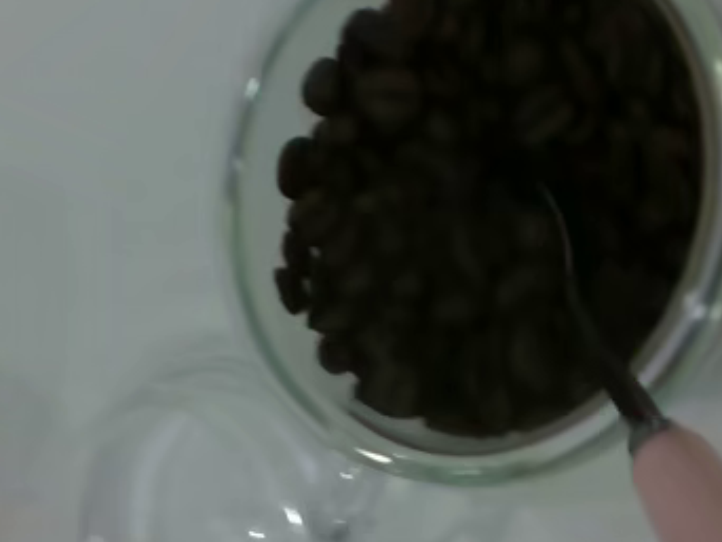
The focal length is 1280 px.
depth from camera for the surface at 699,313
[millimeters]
177
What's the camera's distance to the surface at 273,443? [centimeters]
31.0
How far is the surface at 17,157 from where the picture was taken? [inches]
14.4
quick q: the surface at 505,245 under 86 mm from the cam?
No.
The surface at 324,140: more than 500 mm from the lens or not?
No.
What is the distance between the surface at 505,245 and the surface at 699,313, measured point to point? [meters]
0.030
